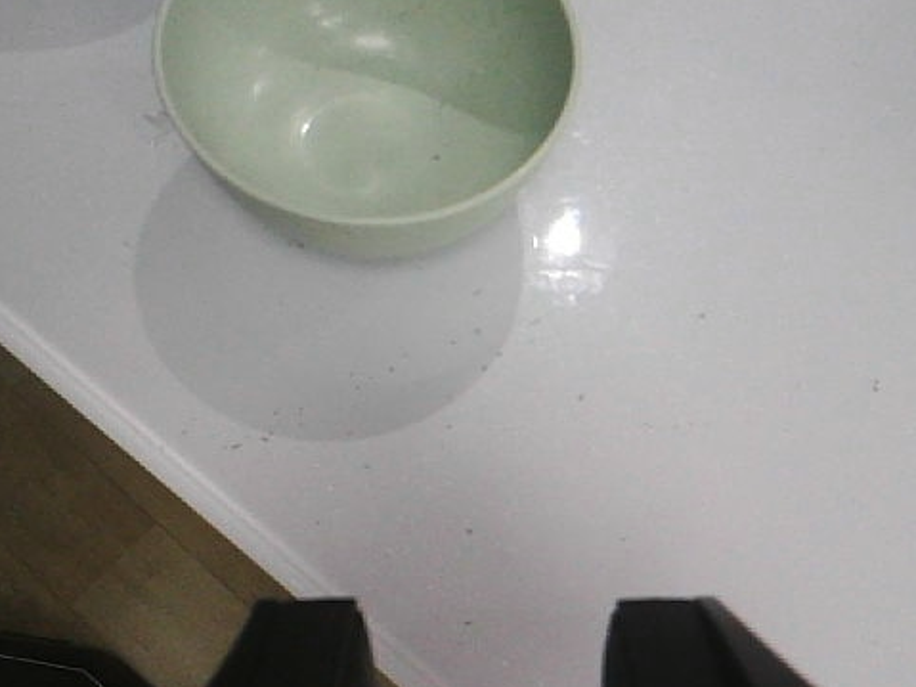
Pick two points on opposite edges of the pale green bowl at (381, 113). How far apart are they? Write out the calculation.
Real size ≈ 12.0 cm
Edge pixels: (173, 118), (561, 118)
Apparent size = 561 − 173 = 388 px
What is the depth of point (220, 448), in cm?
31.1
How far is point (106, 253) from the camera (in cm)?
33.5
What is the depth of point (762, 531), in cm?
31.4
